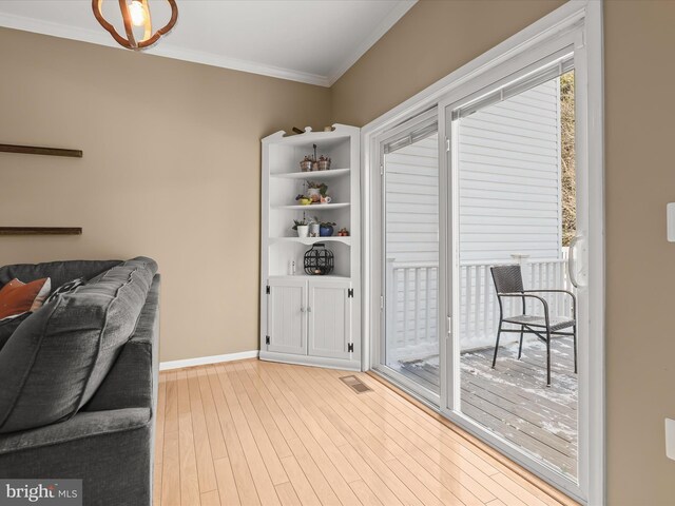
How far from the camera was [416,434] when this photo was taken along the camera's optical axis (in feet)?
7.01

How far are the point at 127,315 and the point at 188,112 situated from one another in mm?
2797

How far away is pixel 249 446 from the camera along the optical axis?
2004 mm

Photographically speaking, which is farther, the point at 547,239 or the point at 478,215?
the point at 478,215

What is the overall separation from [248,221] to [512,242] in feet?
7.59

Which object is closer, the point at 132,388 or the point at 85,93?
the point at 132,388

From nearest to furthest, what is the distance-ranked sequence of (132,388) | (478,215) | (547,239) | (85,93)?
(132,388) → (547,239) → (478,215) → (85,93)

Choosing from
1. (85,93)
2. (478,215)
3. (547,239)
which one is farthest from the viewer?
(85,93)

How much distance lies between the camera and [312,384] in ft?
9.52

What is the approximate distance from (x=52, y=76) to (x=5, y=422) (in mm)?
3100

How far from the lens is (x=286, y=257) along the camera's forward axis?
146 inches

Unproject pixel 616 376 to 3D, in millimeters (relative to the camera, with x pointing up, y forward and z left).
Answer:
(-466, 1400, -1050)

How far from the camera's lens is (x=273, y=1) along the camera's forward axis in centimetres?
266

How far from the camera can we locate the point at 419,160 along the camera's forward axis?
9.01 ft

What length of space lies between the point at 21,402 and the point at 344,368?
2.58 meters

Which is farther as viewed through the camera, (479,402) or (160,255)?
(160,255)

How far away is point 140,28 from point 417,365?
3577 millimetres

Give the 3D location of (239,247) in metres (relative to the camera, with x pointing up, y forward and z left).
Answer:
(0.06, 3.54, 0.93)

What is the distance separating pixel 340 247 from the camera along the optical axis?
363cm

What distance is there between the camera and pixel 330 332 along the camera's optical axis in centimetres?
329

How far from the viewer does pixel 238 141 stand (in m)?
3.54

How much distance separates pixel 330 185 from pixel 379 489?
275cm

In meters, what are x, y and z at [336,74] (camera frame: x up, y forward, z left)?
(1.78, 3.71, 0.01)
